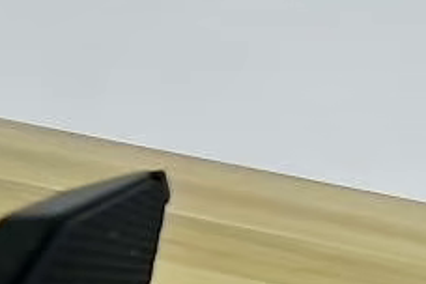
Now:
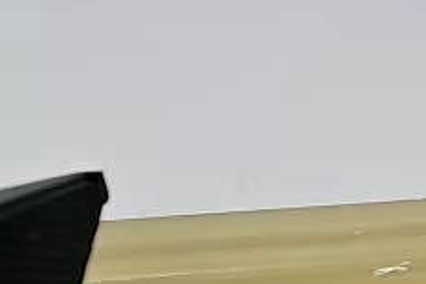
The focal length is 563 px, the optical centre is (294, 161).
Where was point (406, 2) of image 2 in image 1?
out of view
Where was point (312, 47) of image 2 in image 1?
out of view
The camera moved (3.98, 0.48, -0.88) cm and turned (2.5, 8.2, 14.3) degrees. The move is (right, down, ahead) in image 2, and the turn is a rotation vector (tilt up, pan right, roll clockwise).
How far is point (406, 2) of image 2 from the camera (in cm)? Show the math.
Match in image 1: out of view, so can't triangulate
Depth ≈ 61.3 cm
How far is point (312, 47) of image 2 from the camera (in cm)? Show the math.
Match in image 1: out of view, so can't triangulate
Depth ≈ 61.9 cm
